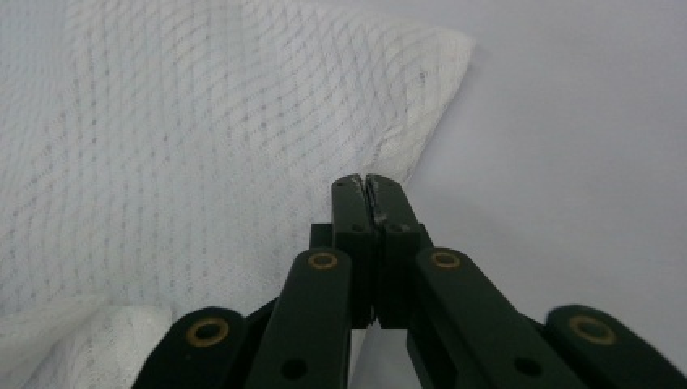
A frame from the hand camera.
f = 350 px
- Can you tell how far pixel (561,106) is from the camera?
[a] 11.6 cm [b] 18.3 cm
- a
- Based on this photo, what's the distance between pixel (576,218) and pixel (276,289)?
[a] 17.4 cm [b] 9.3 cm [c] 32.6 cm
- b
- Is pixel (436,101) less than 26 cm from the camera?
[a] Yes [b] No
- a
- how far away is pixel (195,111) from the camera in this shot
[a] 7.1 cm [b] 28.5 cm [c] 14.2 cm
- c
- Estimate the true distance between pixel (436,101) and pixel (384,295).
[a] 7.6 cm [b] 14.0 cm
- a
